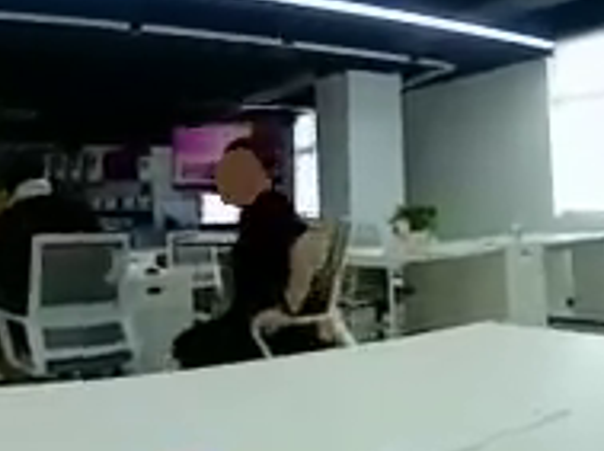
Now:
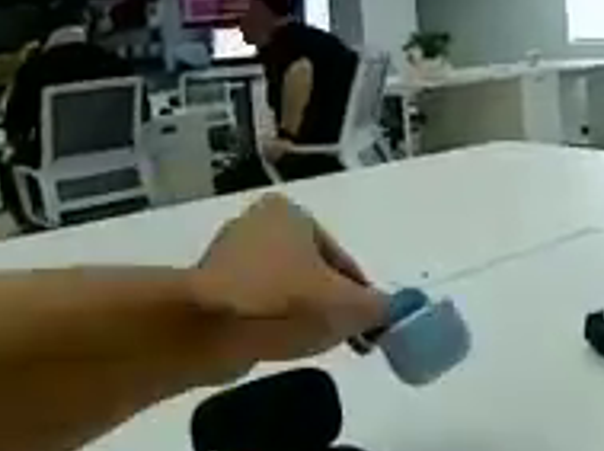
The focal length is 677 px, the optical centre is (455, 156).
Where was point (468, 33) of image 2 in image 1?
[454, 206]
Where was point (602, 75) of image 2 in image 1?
[586, 248]
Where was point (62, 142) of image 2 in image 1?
[49, 291]
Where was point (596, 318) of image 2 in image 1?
out of view
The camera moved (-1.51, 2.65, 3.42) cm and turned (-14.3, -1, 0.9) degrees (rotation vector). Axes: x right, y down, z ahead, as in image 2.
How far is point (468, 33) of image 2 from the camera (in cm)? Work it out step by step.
In image 1: (454, 206)
Lens distortion: small
With the camera's turn undone = (454, 206) rotated by (14.3, 1, -0.9) degrees = (465, 36)
Disparity in x = 465 - 468 = -3 px, too small to triangulate
Depth by eye ~ 648.1 cm
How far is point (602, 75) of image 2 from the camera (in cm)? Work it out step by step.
In image 1: (586, 248)
Lens distortion: small
With the camera's turn undone = (586, 248) rotated by (14.3, 1, -0.9) degrees = (598, 76)
Disparity in x = 598 - 602 = -4 px, too small to triangulate
Depth by eye ~ 514.5 cm
